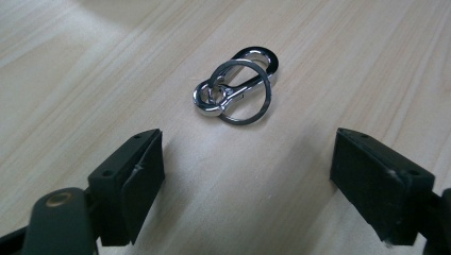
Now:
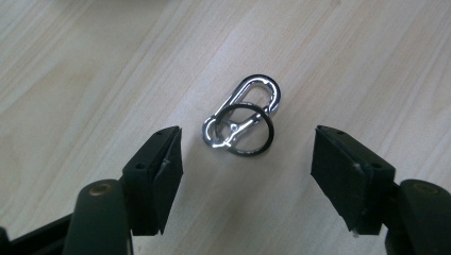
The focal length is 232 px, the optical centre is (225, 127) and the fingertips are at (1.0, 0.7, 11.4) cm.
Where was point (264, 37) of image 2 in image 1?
[262, 19]
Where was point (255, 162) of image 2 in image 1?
[251, 133]
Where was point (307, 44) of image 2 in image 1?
[305, 26]
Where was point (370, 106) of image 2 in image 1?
[375, 83]
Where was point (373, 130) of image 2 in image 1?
[382, 105]
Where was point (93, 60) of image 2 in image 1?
[92, 32]
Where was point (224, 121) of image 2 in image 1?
[218, 85]
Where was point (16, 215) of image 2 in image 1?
out of view
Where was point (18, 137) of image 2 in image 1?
out of view
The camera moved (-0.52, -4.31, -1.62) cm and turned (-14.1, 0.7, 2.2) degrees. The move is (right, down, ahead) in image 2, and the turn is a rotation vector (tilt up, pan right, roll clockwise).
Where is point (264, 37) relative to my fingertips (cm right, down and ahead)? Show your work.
In image 1: (262, 19)
Lens distortion: small
Without the rotation = (262, 19) rotated by (14.1, -0.7, -2.2) degrees = (259, -63)
Parallax in y = -63 - 37 = -100 px
Pixels from centre = -63 - 127 = -190 px
Depth = (focal length * move down - pixels from centre * move ahead) / parallax = (232 * (-4.31) - (-190) * (-1.62)) / (-100) = (-999.92 - 307.8) / (-100) = -1307.72 / (-100) = 13.1 cm
Right of the camera = (x - centre x) * depth / focal length = (264 - 225) * 13.1 / 232 = 2.2 cm
Down from the camera = (y - centre y) * depth / focal length = (37 - 127) * 13.1 / 232 = -5.1 cm
Offset = (right, down, depth) - fingertips = (2.2, -5.1, 13.1) - (1.0, 0.7, 11.4) = (1.2, -5.8, 1.7) cm
If I closed now, would that point be between the fingertips? no
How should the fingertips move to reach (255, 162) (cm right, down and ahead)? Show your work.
In image 1: (251, 133)
Lens distortion: small
Without the rotation = (251, 133) rotated by (14.1, -0.7, -2.2) degrees = (248, 74)
Parallax in y = 74 - 162 = -88 px
Pixels from centre = 74 - 127 = -53 px
Depth = (focal length * move down - pixels from centre * move ahead) / parallax = (232 * (-4.31) - (-53) * (-1.62)) / (-88) = (-999.92 - 85.86) / (-88) = -1085.78 / (-88) = 12.3 cm
Right of the camera = (x - centre x) * depth / focal length = (255 - 225) * 12.3 / 232 = 1.6 cm
Down from the camera = (y - centre y) * depth / focal length = (162 - 127) * 12.3 / 232 = 1.9 cm
Offset = (right, down, depth) - fingertips = (1.6, 1.9, 12.3) - (1.0, 0.7, 11.4) = (0.6, 1.2, 0.9) cm
If I closed now, would that point be between the fingertips? maybe
